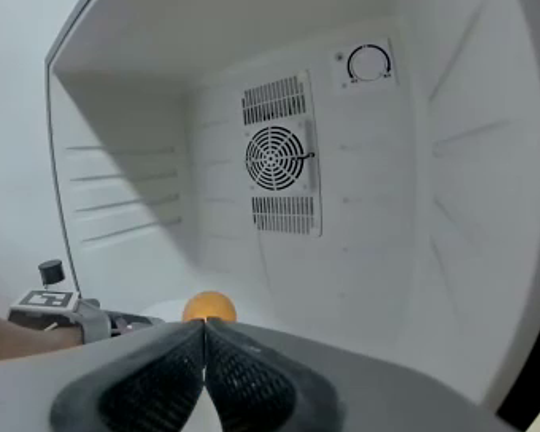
Where in the image can you see the fan vent?
column 278, row 156
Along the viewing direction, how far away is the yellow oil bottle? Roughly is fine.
Yellow oil bottle not visible.
